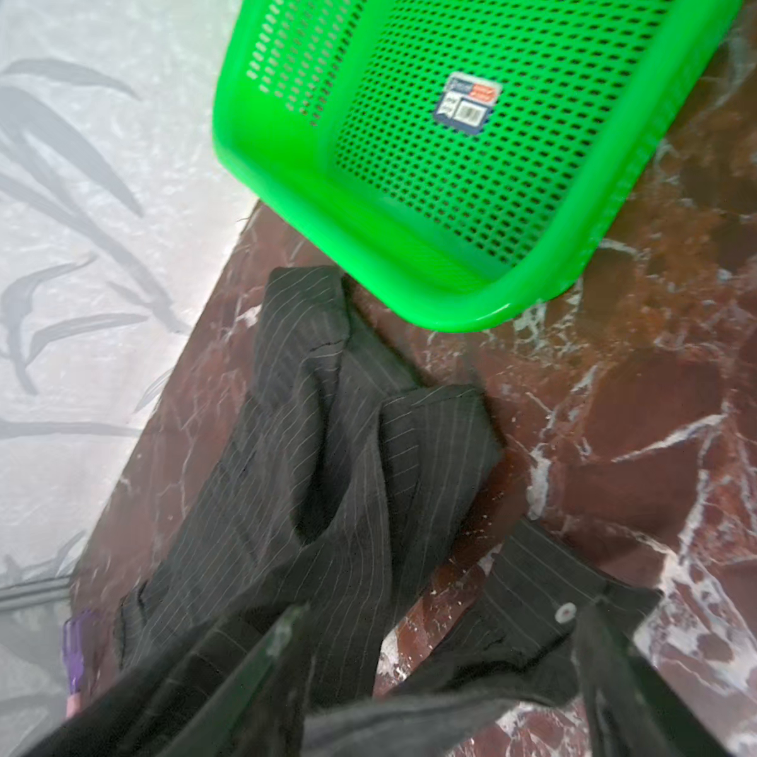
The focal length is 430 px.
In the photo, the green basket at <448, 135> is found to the right of the gripper.
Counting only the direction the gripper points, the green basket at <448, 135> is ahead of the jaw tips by 0.310 metres.
